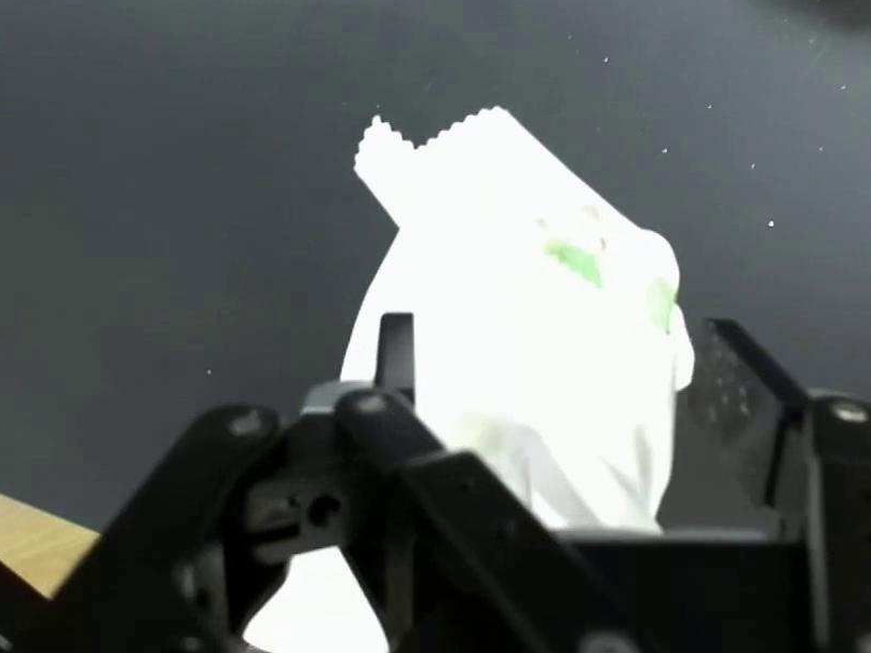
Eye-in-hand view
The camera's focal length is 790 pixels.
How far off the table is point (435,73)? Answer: About 0.0 inches.
